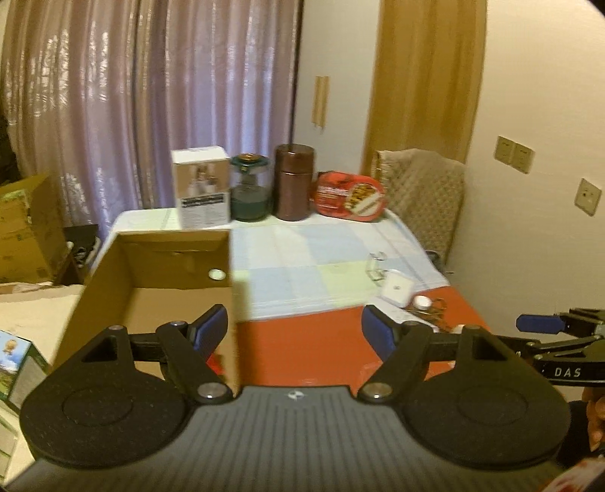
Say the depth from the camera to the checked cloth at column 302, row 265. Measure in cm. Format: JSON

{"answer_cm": 60.6}

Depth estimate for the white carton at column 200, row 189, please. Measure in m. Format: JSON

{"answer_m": 0.639}

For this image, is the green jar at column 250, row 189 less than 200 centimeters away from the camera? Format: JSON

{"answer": true}

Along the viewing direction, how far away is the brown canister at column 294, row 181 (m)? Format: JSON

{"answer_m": 0.719}

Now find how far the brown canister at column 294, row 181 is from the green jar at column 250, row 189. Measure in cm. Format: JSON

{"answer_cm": 11.3}

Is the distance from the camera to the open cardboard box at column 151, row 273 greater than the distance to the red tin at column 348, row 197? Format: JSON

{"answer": false}

